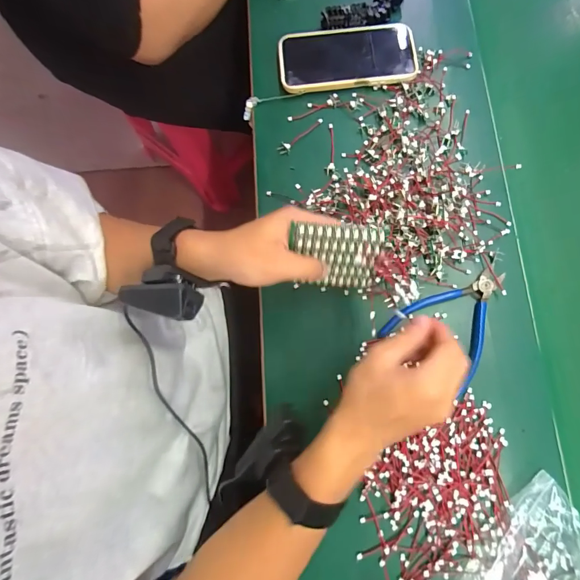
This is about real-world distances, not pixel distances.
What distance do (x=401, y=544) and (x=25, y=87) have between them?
6.767 feet

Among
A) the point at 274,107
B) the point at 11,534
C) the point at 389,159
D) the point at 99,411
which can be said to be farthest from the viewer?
the point at 274,107

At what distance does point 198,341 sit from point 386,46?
46.8cm

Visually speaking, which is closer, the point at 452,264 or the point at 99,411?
the point at 99,411

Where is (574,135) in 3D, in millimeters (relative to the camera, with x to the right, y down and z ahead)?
(901, -493, 987)

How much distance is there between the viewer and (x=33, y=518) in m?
0.254

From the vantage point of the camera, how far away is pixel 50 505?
267mm

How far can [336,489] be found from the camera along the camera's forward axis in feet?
0.962

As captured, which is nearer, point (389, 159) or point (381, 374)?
point (381, 374)

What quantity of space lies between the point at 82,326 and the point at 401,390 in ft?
0.854

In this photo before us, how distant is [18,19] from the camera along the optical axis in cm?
57.5

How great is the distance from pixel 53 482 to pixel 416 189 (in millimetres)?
396

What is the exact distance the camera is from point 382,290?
1.278 ft

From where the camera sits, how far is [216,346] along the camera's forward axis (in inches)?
21.91

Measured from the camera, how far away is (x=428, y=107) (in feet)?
1.354

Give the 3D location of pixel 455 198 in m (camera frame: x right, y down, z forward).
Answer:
(0.192, -0.107, 0.385)

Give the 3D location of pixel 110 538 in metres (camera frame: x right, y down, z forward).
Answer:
(-0.129, 0.185, 0.313)

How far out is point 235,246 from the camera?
0.316 metres

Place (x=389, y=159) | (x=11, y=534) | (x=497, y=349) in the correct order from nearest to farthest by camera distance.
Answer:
(x=11, y=534) → (x=389, y=159) → (x=497, y=349)

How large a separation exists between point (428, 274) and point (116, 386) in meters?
0.320

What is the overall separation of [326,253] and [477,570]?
0.329m

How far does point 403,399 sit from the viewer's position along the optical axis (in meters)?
0.266

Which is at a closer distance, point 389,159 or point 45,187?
point 45,187
